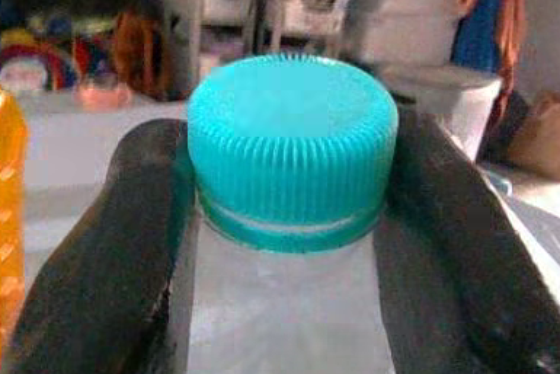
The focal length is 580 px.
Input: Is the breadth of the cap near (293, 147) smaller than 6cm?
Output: Yes
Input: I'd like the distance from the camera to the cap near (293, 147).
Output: Around 7.4cm
